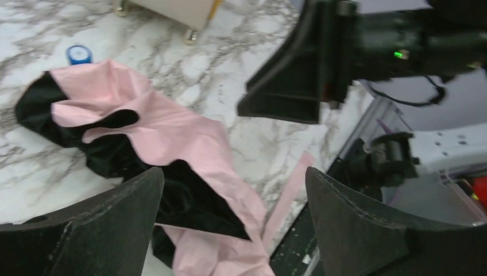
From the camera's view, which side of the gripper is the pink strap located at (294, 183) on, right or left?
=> Right.
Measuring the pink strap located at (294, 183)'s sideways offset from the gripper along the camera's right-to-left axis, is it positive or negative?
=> Negative.
